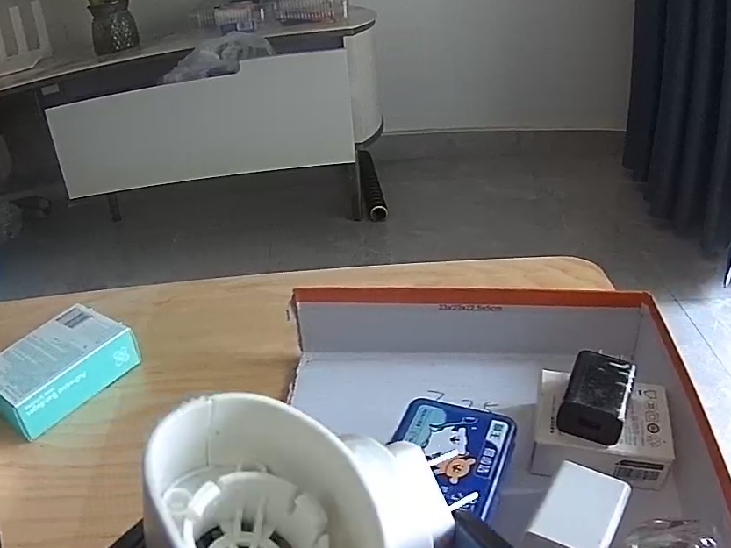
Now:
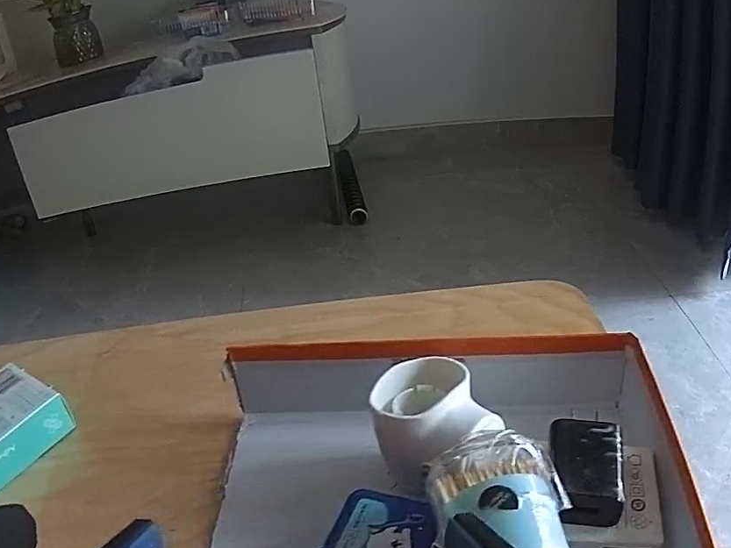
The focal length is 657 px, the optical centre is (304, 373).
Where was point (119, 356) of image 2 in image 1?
[179, 305]
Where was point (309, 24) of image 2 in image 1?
[341, 25]
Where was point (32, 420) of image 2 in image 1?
[102, 351]
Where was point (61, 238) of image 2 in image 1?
[86, 222]
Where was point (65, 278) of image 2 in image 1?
[90, 259]
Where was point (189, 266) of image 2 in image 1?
[213, 252]
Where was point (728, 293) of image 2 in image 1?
out of view
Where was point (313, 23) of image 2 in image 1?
[345, 25]
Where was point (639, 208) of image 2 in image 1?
[647, 218]
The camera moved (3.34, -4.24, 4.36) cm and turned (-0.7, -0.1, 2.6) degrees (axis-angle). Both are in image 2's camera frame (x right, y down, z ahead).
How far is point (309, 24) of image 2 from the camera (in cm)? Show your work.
In image 1: (341, 25)
Lens distortion: too large to triangulate
Depth ≈ 112.6 cm
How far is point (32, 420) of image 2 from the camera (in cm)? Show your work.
In image 1: (102, 351)
Lens distortion: too large to triangulate
Depth ≈ 37.6 cm
